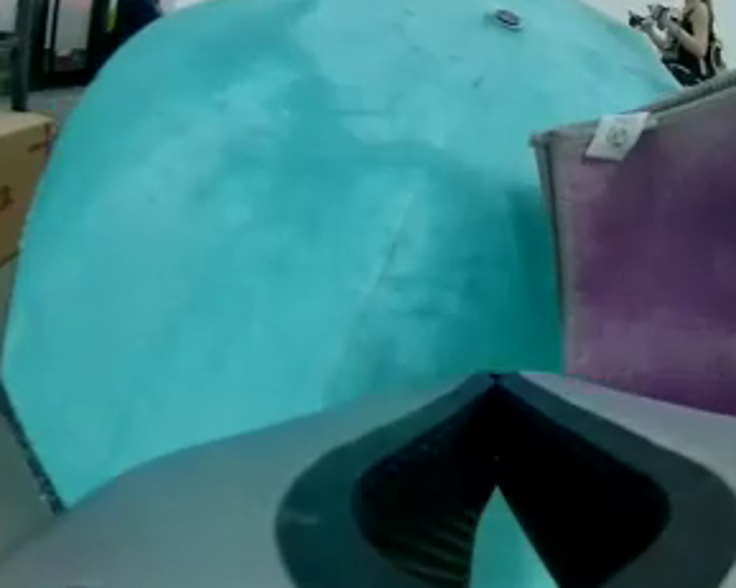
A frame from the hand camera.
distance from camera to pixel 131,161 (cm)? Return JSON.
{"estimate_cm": 21.6}

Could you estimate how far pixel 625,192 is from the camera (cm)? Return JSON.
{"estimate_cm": 10.2}

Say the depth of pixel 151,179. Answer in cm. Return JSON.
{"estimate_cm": 20.7}

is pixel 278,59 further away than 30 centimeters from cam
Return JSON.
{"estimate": false}

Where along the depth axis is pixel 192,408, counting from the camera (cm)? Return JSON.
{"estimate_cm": 19.3}

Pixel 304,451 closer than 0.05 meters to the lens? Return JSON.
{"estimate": false}

